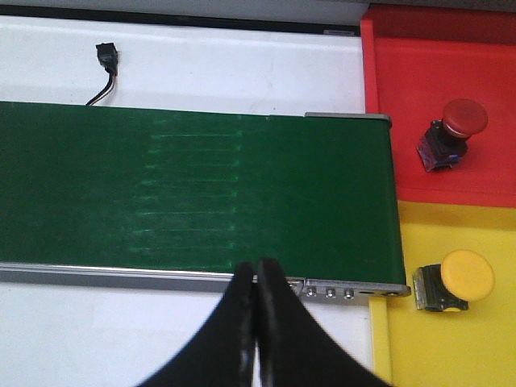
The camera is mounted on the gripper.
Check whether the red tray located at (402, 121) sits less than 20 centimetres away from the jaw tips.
no
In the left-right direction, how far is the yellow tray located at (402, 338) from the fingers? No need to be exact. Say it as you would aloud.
twelve centimetres to the right
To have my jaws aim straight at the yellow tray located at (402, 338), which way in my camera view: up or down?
down
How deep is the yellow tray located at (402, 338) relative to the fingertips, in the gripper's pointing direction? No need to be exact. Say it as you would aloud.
eighteen centimetres
